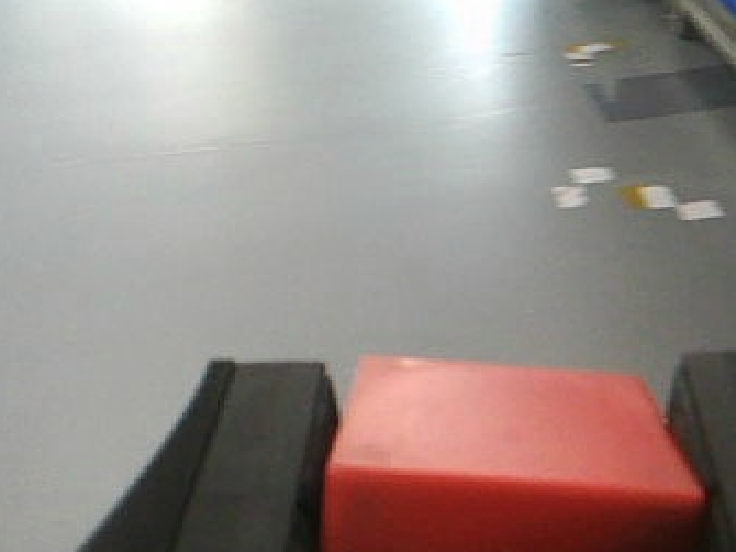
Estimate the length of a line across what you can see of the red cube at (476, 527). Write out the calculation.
Real span ≈ 3.4 cm
Opposite edges: (324, 527), (699, 527)
Apparent span = 699 - 324 = 375 px
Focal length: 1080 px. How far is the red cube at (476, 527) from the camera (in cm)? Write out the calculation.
Depth = focal length × real span / apparent span = 1080 × 3.4 / 375 = 9.8 cm
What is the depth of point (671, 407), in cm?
11.4
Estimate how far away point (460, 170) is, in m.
2.029
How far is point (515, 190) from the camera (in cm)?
196.7
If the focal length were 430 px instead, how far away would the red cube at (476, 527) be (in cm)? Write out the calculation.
Depth = focal length × real span / apparent span = 430 × 3.4 / 375 = 3.9 cm
